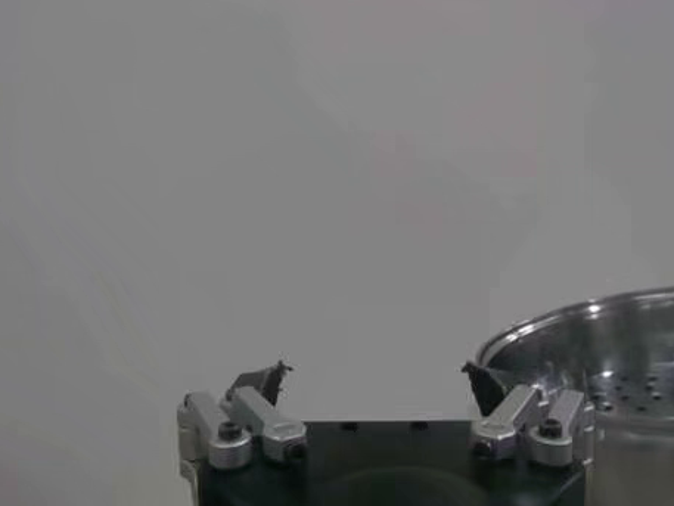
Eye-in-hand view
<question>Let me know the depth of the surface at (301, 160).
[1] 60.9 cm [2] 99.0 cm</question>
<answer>1</answer>
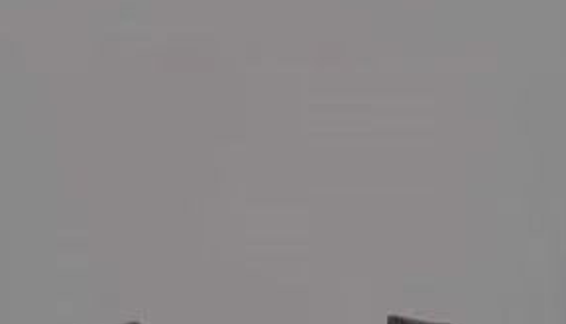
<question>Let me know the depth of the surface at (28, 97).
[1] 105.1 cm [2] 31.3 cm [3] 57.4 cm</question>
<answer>3</answer>
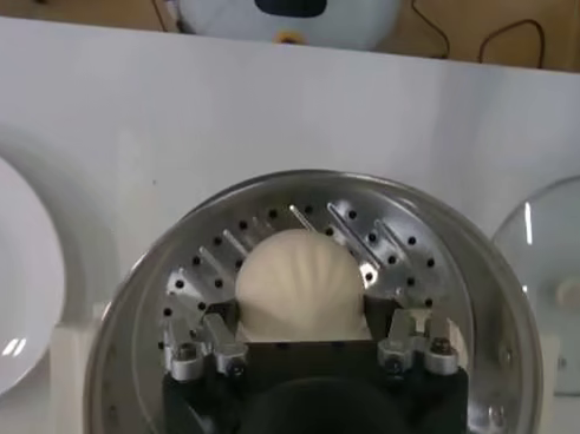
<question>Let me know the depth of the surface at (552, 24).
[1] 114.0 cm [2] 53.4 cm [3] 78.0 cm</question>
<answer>1</answer>
